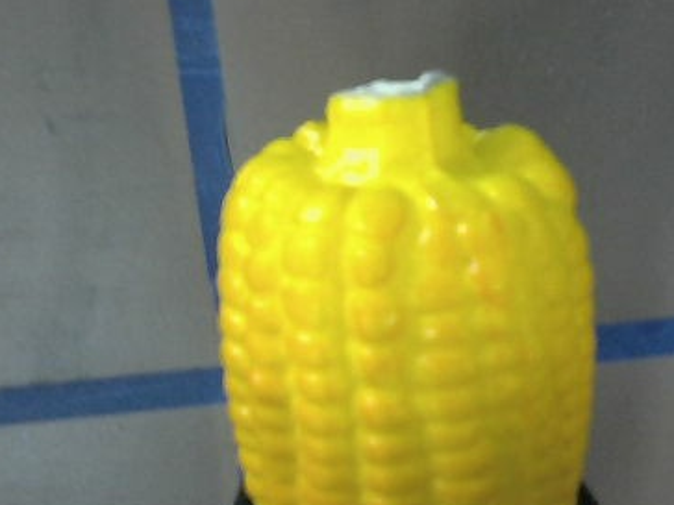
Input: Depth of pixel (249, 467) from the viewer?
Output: approximately 11.6 centimeters
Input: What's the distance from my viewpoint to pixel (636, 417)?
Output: approximately 22.2 centimeters
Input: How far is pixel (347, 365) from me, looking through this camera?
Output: approximately 9.9 centimeters
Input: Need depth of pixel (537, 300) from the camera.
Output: approximately 10.0 centimeters
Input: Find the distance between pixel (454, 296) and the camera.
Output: approximately 9.5 centimeters
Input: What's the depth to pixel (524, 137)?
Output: approximately 10.9 centimeters
